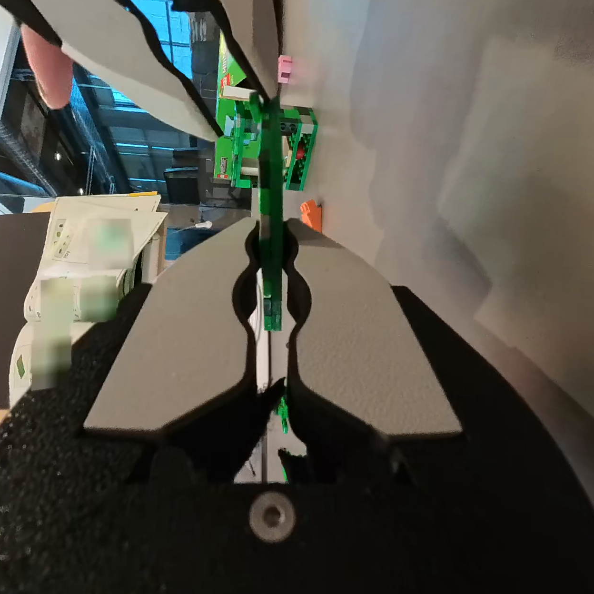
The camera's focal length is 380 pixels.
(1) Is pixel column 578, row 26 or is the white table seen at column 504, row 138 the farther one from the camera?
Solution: the white table seen at column 504, row 138
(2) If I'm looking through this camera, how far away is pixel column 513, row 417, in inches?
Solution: around 2.8 in
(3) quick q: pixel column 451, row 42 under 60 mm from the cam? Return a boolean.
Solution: false
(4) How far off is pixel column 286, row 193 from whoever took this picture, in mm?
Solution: around 417 mm
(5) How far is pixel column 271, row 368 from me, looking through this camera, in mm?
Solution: around 478 mm
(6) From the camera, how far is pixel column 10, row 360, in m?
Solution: around 0.521 m
